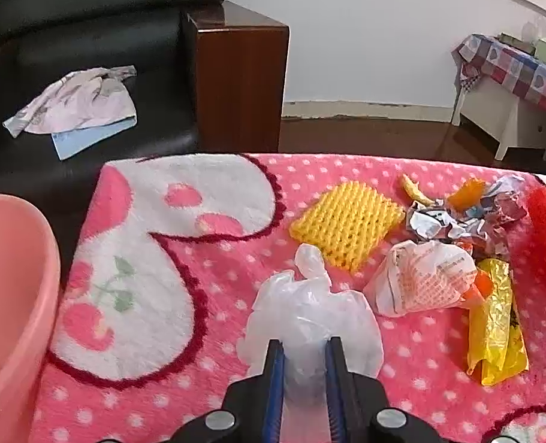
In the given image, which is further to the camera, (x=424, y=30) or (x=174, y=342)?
(x=424, y=30)

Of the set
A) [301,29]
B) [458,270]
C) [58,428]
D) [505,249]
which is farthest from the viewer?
[301,29]

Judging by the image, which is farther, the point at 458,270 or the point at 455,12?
the point at 455,12

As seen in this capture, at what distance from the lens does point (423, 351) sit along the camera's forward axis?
19.5cm

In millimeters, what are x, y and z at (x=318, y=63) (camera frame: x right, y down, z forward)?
(182, -685, 1481)

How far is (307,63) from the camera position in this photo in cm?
147.7

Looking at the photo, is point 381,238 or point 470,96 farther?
point 470,96

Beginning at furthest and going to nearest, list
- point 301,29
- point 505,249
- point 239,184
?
point 301,29 → point 239,184 → point 505,249

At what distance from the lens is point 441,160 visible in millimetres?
1481

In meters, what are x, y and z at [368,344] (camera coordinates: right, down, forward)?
(0.036, 0.046, 0.131)

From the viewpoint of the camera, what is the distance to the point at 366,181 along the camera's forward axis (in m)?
0.318

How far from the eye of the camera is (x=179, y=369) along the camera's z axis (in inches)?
7.09

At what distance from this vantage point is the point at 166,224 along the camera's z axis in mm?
266

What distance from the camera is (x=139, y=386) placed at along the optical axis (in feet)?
0.556

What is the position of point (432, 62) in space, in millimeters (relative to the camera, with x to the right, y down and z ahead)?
(756, -801, 1576)

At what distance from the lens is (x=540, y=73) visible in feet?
3.772

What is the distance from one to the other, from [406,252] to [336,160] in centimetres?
15.2

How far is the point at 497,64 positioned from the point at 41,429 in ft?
6.180

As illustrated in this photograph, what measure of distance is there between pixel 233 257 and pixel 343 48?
147.5cm

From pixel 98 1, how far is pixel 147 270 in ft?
3.627

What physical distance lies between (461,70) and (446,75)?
91 mm

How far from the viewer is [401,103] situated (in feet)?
5.574

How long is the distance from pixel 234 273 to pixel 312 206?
75 millimetres
